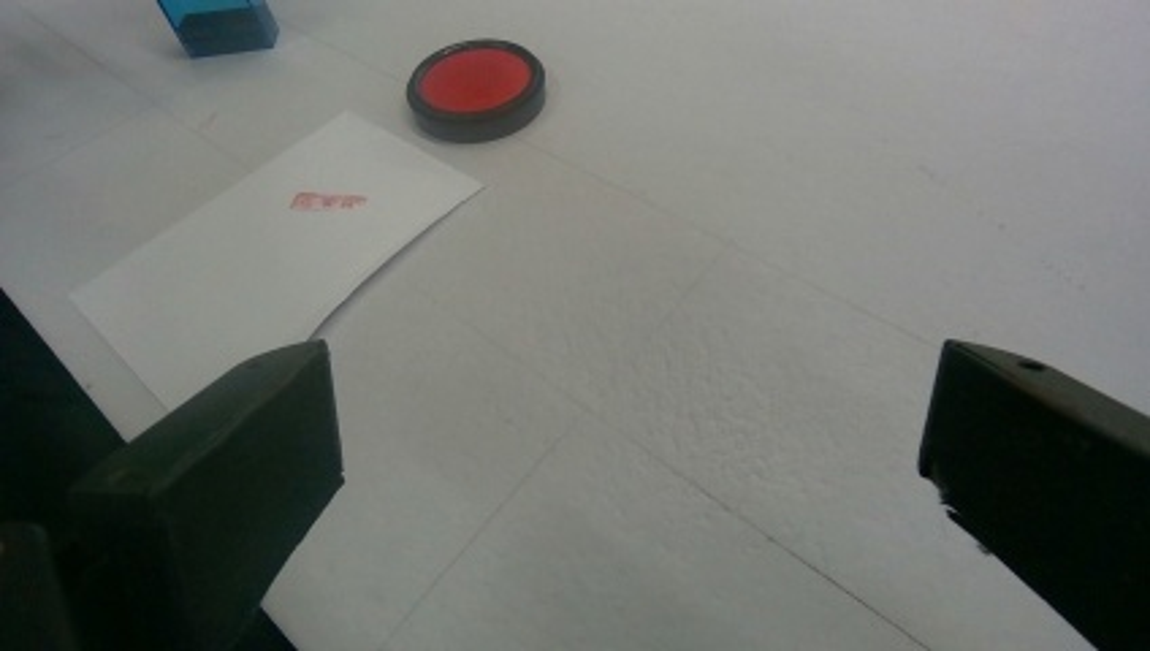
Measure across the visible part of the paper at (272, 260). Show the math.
Actual size ≈ 14.8 cm
Opposite edges: (125, 358), (428, 157)
Size in the image = √((428 − 125)² + (358 − 157)²) = 364 px
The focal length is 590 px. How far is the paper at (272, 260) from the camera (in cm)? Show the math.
Distance from the camera = focal length × actual size ÷ size in the image = 590 × 14.8 ÷ 364 = 24.0 cm
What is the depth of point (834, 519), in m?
0.17
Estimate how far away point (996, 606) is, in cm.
15.7
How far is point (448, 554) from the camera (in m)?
0.18
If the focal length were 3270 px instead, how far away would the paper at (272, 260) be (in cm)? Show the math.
Distance from the camera = focal length × actual size ÷ size in the image = 3270 × 14.8 ÷ 364 = 133.0 cm
